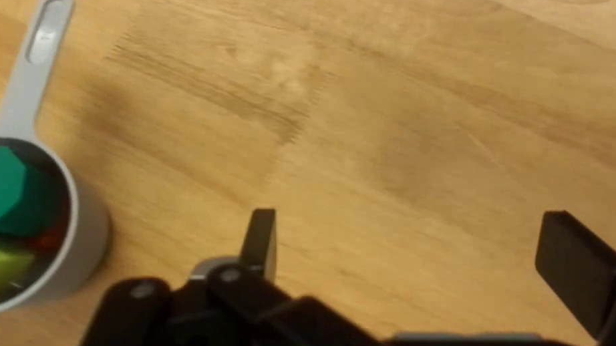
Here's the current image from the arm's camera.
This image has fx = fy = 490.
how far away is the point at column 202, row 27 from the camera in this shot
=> 32.0 cm
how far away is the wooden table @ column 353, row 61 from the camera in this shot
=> 31.3 cm
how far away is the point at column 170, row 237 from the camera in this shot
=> 28.6 cm
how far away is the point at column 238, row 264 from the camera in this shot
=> 12.1 cm
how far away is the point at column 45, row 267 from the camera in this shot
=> 26.7 cm
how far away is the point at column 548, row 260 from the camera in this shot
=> 15.2 cm
